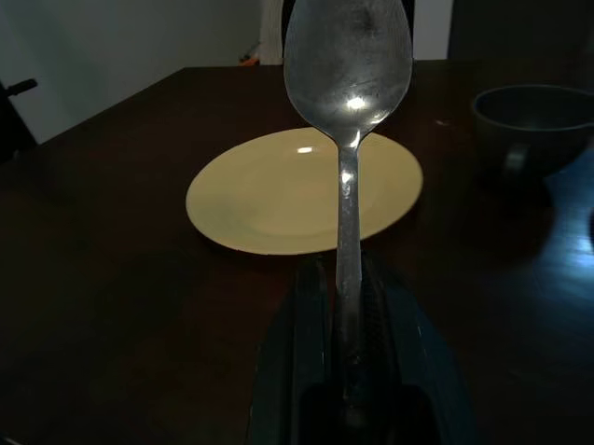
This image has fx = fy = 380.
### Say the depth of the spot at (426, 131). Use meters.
0.424 m

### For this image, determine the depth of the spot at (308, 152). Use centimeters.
41.3 cm

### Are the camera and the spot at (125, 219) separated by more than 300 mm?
yes

